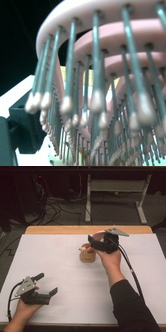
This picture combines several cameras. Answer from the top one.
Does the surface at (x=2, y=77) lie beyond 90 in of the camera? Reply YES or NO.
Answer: NO.
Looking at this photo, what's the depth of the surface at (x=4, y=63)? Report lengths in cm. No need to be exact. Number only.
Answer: 115
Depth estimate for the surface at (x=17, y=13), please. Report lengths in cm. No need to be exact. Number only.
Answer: 113
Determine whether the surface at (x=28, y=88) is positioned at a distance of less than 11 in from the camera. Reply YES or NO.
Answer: NO.
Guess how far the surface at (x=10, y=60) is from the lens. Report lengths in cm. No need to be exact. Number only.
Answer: 117
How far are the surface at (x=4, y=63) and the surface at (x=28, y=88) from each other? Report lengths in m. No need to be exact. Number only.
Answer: 0.81
